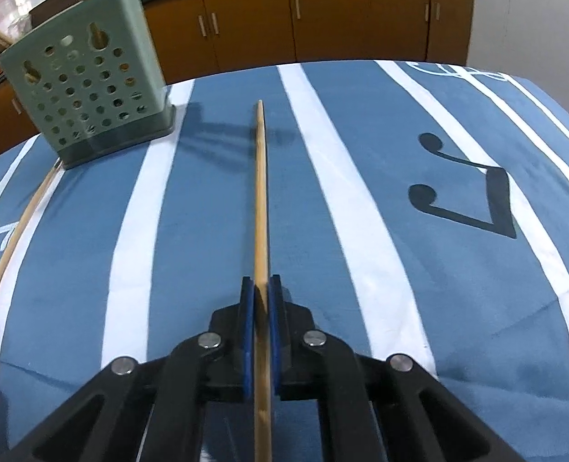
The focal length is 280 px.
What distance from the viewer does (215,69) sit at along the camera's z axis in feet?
3.836

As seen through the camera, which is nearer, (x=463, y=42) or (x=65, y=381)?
(x=65, y=381)

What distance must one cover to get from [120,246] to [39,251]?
0.285 ft

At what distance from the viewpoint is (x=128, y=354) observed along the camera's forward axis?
115 millimetres

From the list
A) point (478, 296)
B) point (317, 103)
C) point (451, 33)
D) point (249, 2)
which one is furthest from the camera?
point (451, 33)

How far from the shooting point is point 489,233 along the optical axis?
14.4cm

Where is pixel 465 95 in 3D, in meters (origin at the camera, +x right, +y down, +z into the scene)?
(0.226, -0.159, 0.259)

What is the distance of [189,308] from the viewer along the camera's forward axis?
0.131 meters

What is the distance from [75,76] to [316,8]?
1.297 meters

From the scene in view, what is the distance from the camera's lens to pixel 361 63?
307 mm

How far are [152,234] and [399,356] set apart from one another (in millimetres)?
150

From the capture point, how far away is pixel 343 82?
270mm

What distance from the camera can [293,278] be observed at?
5.46 inches

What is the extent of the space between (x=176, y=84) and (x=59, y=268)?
0.262m

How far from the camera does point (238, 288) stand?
0.450 ft

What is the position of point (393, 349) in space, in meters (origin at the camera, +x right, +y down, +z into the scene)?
(0.050, 0.054, 0.113)

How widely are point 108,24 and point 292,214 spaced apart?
195 millimetres

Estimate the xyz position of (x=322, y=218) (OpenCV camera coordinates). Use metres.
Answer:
(0.022, -0.007, 0.160)

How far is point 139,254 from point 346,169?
145 mm

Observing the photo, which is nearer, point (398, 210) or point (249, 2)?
point (398, 210)

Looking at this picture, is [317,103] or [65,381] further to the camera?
[317,103]

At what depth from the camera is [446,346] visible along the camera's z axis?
0.110m

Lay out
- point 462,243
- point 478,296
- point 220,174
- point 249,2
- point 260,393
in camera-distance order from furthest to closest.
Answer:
point 249,2
point 220,174
point 462,243
point 478,296
point 260,393
